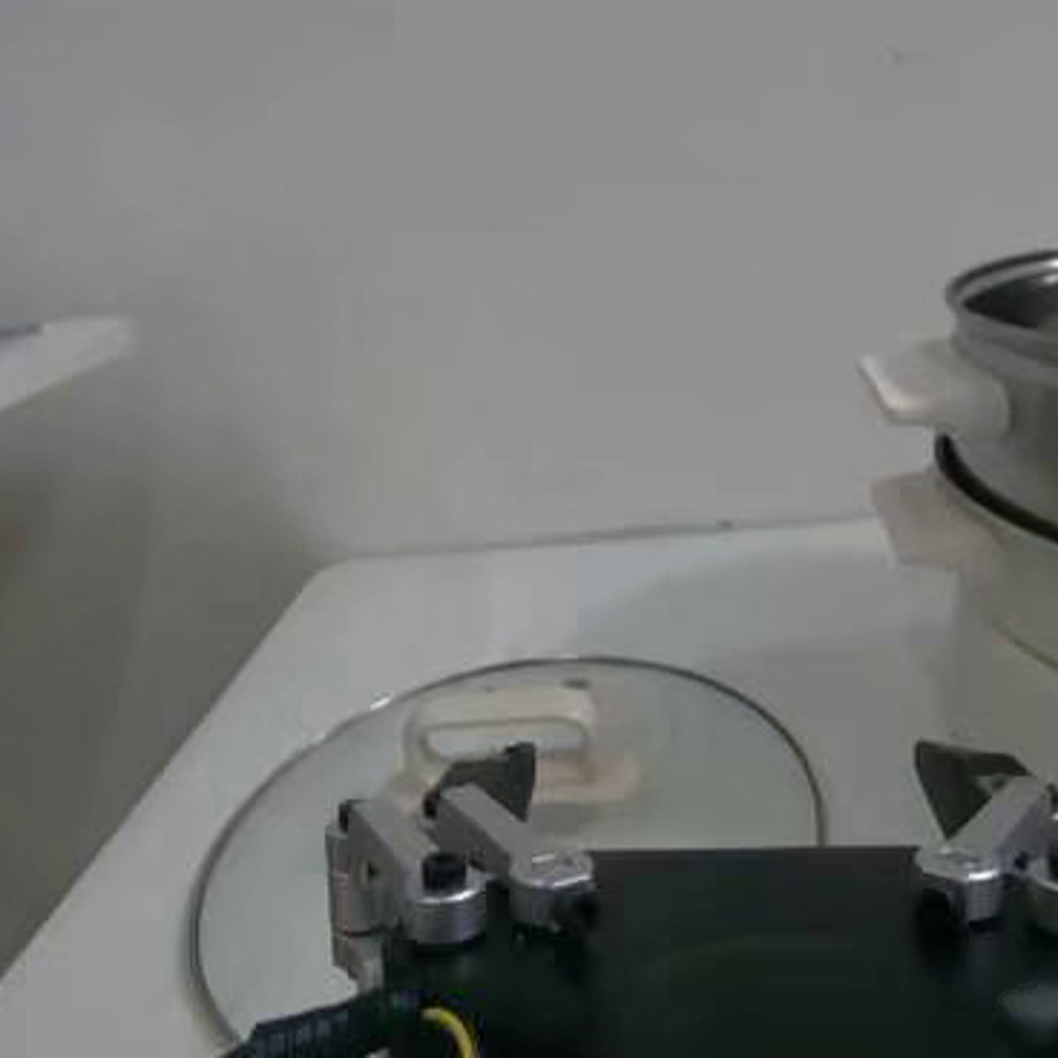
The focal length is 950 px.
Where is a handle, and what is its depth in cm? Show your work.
Location: (935, 392)
Edges: (872, 389), (1004, 389)
Size in the image = 1004 - 872 = 132 px
Actual size ≈ 5.2 cm
Distance from the camera = focal length × actual size / size in the image = 950 × 5.2 / 132 = 37.4 cm
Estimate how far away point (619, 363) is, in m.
0.698
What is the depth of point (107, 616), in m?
0.767
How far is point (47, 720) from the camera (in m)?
0.803
